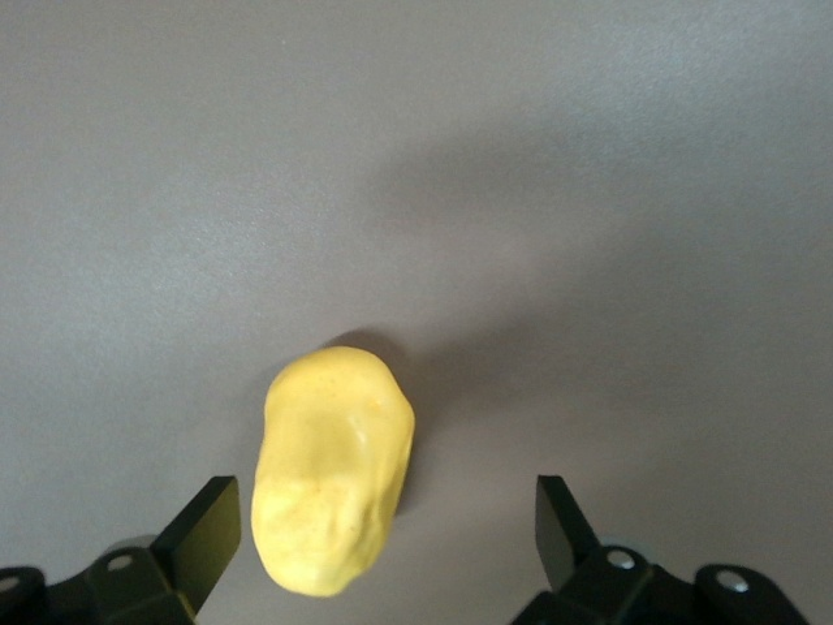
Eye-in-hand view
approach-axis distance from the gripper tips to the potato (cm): 1.2
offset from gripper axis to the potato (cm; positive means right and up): -1.9, 0.9
